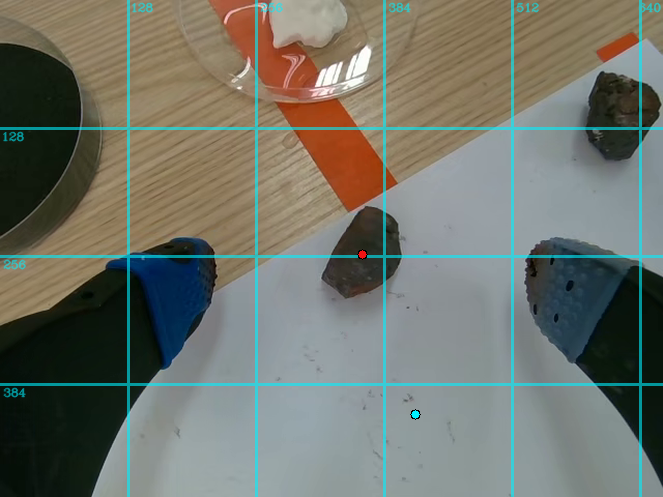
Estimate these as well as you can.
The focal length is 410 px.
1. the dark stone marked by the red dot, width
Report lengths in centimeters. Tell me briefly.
Somewhere near 1.9 centimetres.
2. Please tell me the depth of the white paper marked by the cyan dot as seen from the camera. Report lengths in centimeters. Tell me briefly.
Depth: 12.0 centimetres.
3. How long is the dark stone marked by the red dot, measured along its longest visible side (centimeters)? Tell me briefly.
Roughly 2.7 centimetres at its longest.
